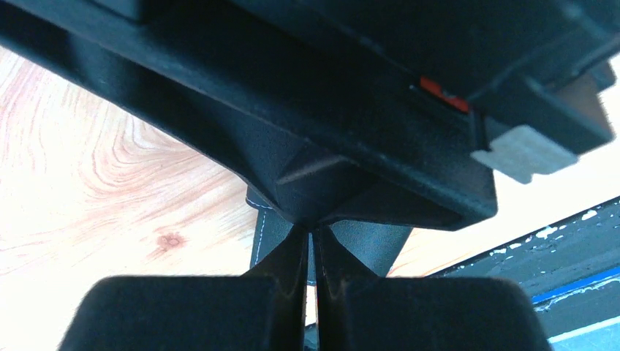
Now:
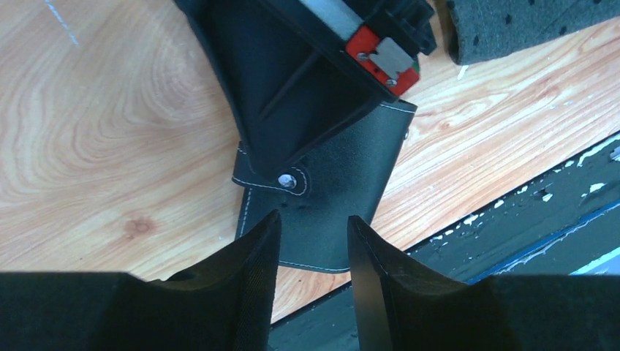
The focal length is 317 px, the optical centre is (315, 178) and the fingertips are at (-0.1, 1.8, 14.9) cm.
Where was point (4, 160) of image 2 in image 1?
[41, 187]
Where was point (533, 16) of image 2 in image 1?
out of view
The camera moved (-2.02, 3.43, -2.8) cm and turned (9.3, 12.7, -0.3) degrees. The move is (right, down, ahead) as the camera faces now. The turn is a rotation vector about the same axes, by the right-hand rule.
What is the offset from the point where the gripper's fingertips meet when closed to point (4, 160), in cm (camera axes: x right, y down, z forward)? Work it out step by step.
Same point in image 1: (41, 187)
Lens distortion: small
Without the rotation = (41, 187) rotated by (-9.3, -12.7, 0.3) degrees = (-123, 247)
Parallax in x = -123 − 4 = -127 px
Pixels from centre = -123 − 315 = -438 px
Depth = (focal length × move right − pixels from centre × move ahead) / parallax = (317 × (-2.02) − (-438) × (-2.8)) / (-127) = (-640.34 − 1226.4) / (-127) = -1866.74 / (-127) = 14.7 cm
Right of the camera ≈ -14.6 cm
Down from the camera ≈ -0.9 cm
From the fingertips = (right, down, depth) − fingertips = (-14.6, -0.9, 14.7) − (-0.1, 1.8, 14.9) = (-14.5, -2.7, -0.2) cm
Between the fingers? no
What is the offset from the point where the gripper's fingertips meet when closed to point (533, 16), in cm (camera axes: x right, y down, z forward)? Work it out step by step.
Same point in image 1: out of view, so can't triangulate
Estimated depth ≈ 15.7 cm
Right of the camera ≈ 11.0 cm
Down from the camera ≈ -8.2 cm
From the fingertips = (right, down, depth) − fingertips = (11.0, -8.2, 15.7) − (-0.1, 1.8, 14.9) = (11.1, -10.0, 0.8) cm
Between the fingers? no
